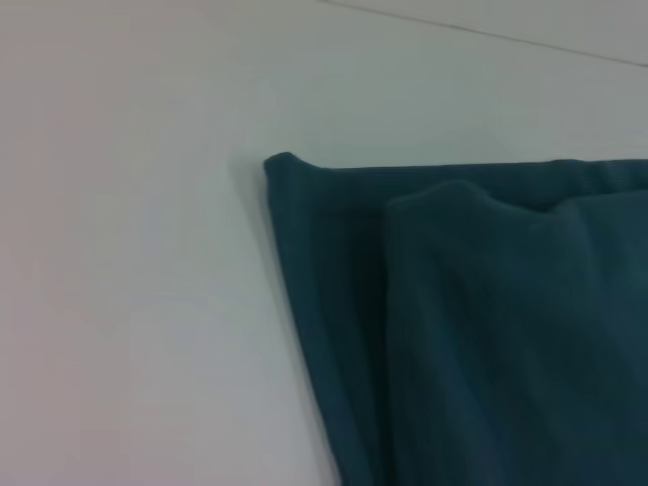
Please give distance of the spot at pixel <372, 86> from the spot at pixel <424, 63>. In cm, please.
about 4.2cm
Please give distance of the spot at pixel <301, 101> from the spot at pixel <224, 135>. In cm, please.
about 4.4cm
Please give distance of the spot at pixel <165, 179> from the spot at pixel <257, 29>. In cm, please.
about 10.1cm
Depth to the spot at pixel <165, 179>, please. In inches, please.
about 9.0in
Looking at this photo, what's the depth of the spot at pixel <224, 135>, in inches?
about 9.8in
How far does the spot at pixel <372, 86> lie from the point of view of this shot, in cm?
about 29.7cm
